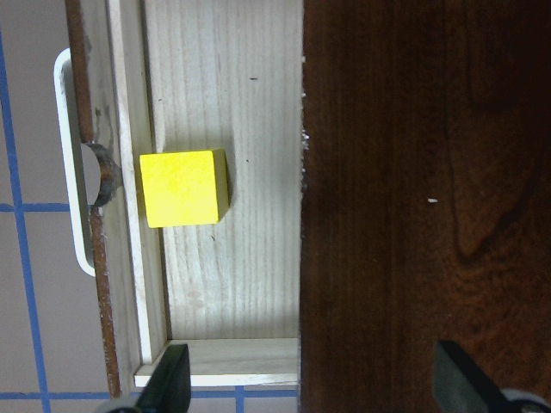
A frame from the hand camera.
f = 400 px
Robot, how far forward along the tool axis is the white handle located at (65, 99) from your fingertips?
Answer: ~0.127 meters
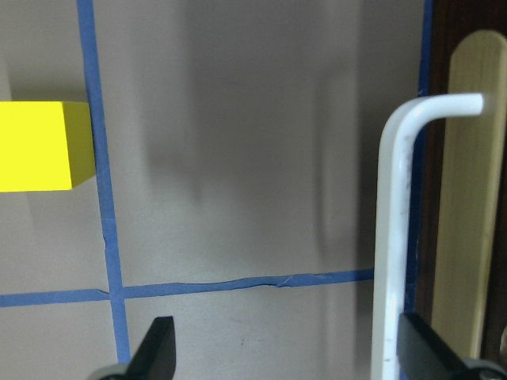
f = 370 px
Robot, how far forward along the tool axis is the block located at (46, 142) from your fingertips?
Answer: ~0.055 meters
